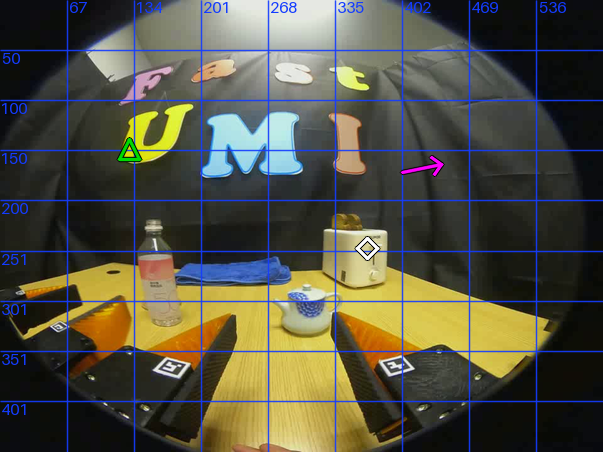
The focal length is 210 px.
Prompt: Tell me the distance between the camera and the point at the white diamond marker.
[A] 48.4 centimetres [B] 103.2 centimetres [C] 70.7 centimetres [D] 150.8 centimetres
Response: [A]

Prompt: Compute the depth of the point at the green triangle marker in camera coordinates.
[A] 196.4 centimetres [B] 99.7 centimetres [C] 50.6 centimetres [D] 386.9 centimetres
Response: [C]

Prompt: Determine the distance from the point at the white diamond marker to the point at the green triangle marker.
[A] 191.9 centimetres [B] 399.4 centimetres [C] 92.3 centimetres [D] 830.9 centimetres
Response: [C]

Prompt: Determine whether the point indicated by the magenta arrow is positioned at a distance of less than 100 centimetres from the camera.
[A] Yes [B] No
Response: [A]

